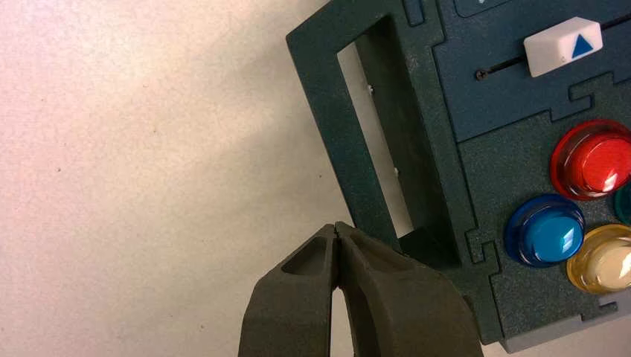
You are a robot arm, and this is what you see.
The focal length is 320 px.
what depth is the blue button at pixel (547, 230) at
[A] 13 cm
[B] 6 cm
A
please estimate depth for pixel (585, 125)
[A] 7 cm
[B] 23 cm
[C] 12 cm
C
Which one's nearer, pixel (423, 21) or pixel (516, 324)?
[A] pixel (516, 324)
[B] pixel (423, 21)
B
